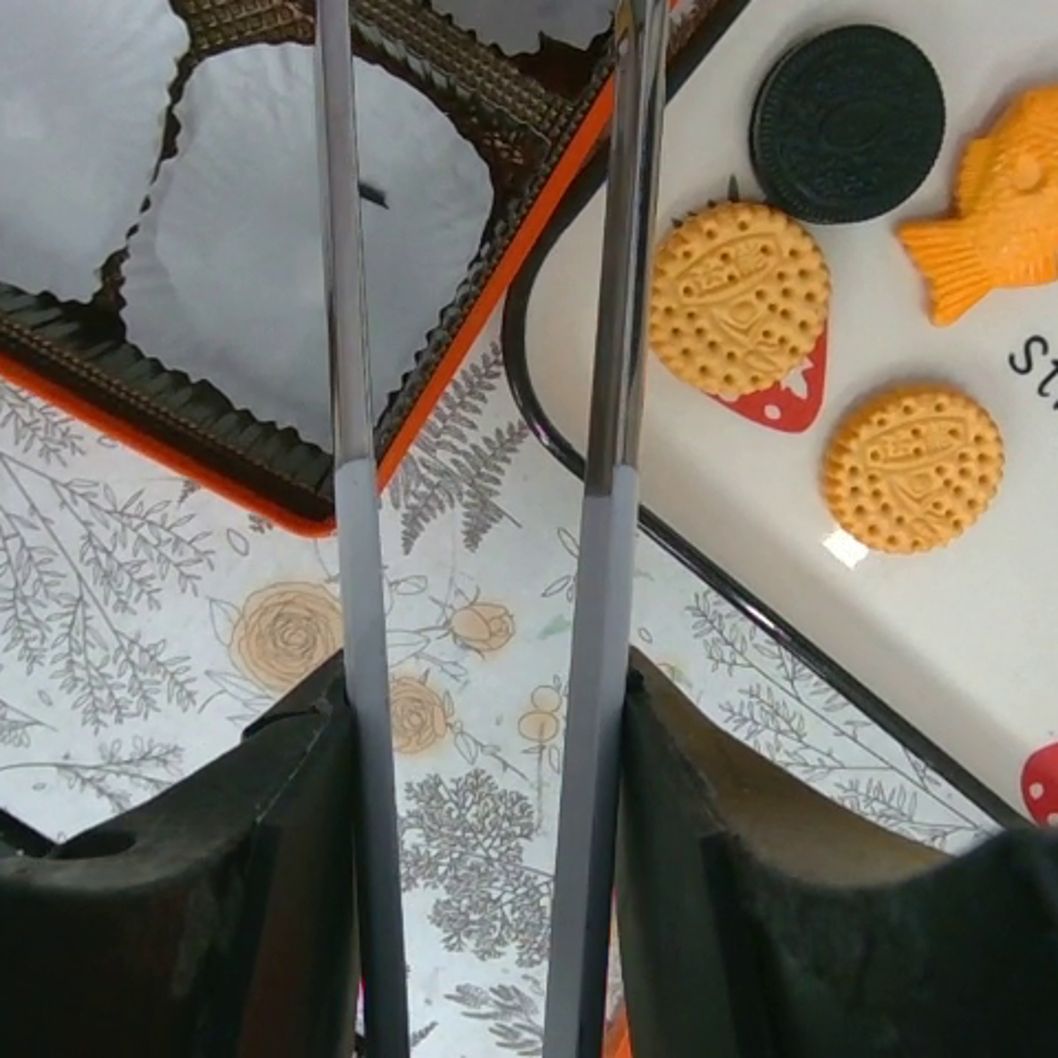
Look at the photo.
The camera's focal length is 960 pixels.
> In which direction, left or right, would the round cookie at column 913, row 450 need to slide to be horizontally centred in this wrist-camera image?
left
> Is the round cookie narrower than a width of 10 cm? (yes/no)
Yes
